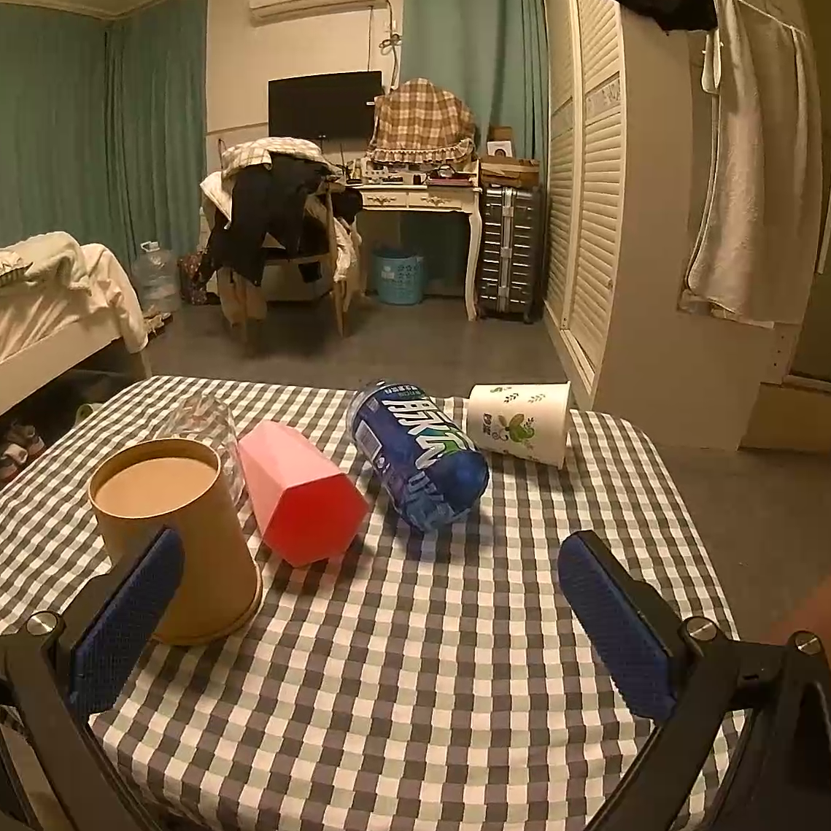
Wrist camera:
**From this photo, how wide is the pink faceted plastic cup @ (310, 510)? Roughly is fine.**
57 mm

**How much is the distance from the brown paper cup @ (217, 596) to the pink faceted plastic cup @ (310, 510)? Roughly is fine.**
73 mm

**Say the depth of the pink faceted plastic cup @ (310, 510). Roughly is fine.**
251 mm

